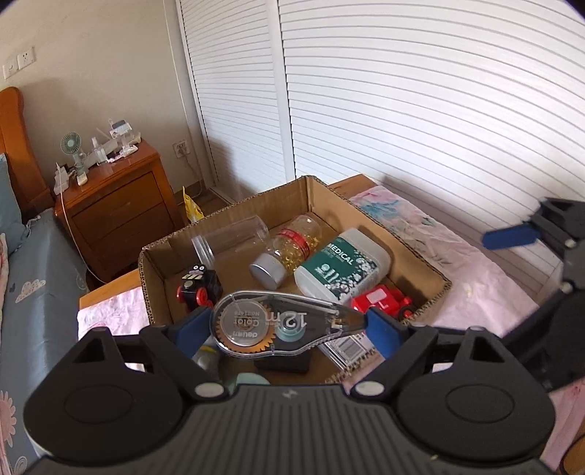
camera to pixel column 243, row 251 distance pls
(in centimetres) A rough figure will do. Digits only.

36

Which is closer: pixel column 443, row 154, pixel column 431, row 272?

pixel column 431, row 272

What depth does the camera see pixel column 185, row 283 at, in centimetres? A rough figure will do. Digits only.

26

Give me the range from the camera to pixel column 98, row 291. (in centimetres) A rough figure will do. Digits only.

35

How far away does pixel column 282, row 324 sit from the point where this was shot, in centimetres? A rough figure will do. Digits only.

14

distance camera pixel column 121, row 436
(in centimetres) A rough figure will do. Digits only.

4

